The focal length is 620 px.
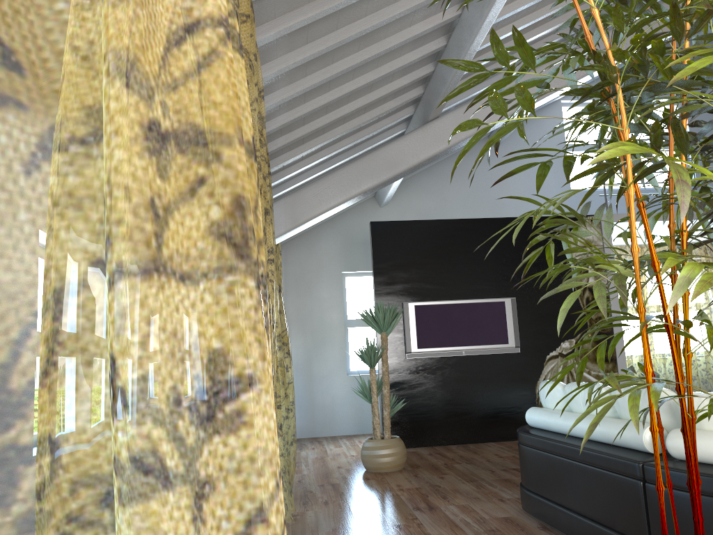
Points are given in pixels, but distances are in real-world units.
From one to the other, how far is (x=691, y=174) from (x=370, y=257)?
7.22 meters

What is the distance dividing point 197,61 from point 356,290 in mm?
5460

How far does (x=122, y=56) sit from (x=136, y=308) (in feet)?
16.0

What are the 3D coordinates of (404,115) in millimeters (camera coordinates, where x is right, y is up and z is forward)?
(470, 1472, 6003)

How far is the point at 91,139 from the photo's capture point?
12.5 metres

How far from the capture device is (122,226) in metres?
11.0

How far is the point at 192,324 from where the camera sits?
1239cm

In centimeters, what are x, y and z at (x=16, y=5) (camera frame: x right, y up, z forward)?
(-327, 252, 593)

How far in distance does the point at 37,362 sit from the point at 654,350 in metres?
11.1

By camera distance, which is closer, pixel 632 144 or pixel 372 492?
pixel 632 144

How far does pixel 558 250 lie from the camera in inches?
293

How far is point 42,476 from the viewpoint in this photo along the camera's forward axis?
9.28 m

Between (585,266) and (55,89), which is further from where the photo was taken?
(55,89)

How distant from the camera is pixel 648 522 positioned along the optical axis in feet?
8.35

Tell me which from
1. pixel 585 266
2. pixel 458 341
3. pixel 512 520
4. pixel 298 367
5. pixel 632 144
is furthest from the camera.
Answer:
pixel 298 367

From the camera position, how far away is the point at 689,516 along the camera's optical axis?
7.60 feet

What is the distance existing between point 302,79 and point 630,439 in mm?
2920

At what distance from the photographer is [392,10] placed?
12.5 feet

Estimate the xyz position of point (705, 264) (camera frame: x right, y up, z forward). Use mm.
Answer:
(745, 7, 1317)

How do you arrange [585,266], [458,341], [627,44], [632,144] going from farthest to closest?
[458,341] > [627,44] > [585,266] > [632,144]

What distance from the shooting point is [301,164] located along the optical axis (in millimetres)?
5818

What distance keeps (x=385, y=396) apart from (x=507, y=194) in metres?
4.70

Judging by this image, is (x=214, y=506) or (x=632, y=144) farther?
(x=214, y=506)
